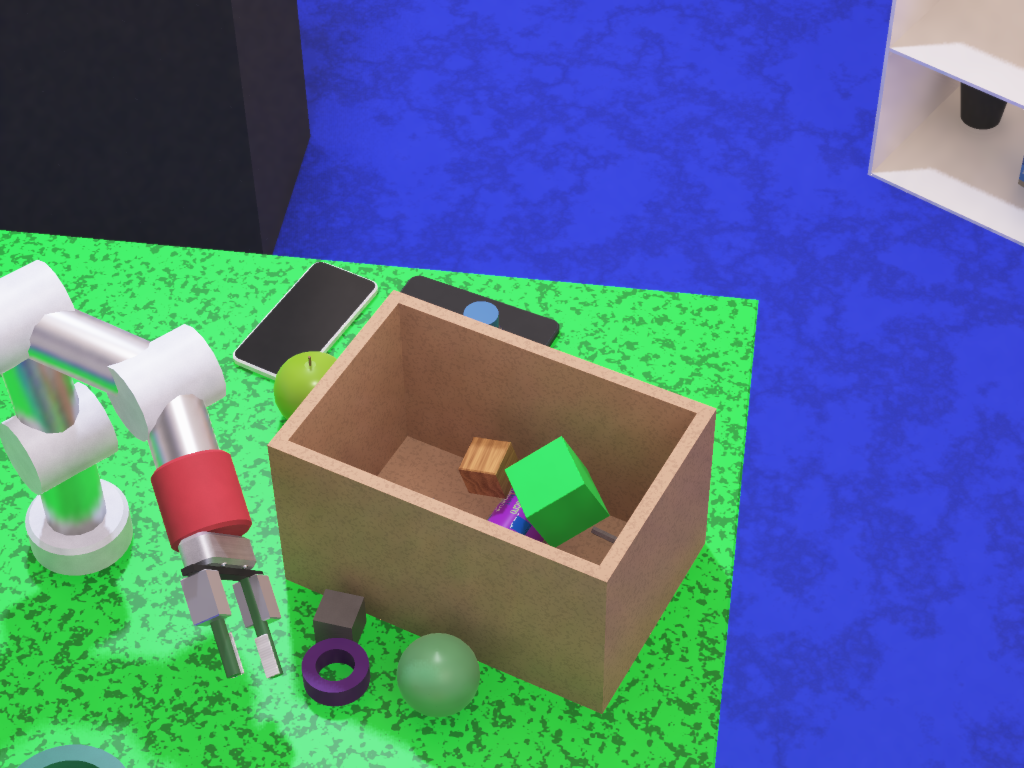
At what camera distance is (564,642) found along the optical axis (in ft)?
5.57

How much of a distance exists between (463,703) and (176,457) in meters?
0.30

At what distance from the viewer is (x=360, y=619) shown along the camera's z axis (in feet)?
5.86

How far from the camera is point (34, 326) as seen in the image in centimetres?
168.2

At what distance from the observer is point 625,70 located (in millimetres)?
3299

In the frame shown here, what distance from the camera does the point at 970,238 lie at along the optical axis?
9.945ft

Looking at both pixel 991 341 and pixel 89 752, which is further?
pixel 991 341

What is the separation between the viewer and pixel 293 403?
6.289 ft

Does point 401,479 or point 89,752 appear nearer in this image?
point 89,752

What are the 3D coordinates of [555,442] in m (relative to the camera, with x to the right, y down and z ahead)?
(0.036, 0.048, 1.775)

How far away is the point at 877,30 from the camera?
3362 millimetres

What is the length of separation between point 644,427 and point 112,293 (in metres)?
0.59

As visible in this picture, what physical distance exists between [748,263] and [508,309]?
1.01 m

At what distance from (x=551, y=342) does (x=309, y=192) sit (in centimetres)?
116.0

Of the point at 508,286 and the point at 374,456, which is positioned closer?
the point at 374,456

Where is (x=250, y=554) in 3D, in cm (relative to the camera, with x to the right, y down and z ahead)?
(-20.4, 13.3, 168.9)

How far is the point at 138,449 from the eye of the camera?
1944mm

